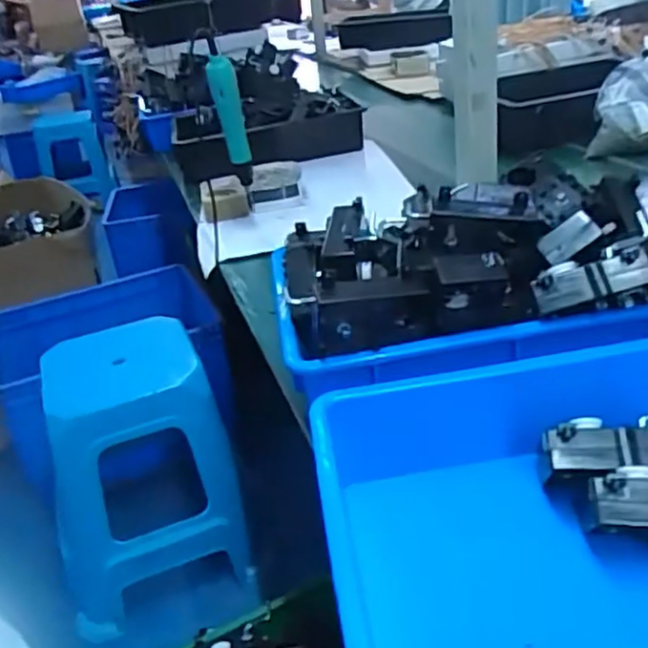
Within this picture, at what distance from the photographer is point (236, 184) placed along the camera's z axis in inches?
50.06

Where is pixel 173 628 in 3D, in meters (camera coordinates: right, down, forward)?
(-0.311, 0.624, 1.431)

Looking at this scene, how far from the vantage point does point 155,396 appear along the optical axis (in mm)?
1252

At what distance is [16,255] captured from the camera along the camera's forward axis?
2164mm

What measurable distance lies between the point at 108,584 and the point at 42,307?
0.96 meters

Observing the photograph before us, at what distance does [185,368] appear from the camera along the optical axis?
129.2cm

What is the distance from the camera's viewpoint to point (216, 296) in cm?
169.8

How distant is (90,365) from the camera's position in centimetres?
136.6

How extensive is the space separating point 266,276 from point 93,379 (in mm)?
516

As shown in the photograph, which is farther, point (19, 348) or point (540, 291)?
point (19, 348)

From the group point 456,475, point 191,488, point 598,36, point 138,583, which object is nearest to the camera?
point 456,475

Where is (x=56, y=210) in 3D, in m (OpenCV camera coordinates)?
(-0.987, -0.420, 2.458)

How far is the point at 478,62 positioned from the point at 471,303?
13.02 inches

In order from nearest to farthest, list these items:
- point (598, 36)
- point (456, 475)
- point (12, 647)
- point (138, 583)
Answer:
point (12, 647)
point (456, 475)
point (138, 583)
point (598, 36)

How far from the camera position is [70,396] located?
4.212 feet

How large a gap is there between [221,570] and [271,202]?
0.76m

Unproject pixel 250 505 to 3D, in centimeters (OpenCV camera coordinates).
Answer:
(-18.4, 45.0, 172.1)

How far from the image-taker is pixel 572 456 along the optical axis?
0.52m

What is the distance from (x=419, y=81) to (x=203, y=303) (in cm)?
105.6

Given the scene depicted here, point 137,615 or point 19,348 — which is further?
point 19,348

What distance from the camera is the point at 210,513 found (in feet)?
4.50

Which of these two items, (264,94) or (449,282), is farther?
(264,94)

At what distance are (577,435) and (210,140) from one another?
103.9 centimetres
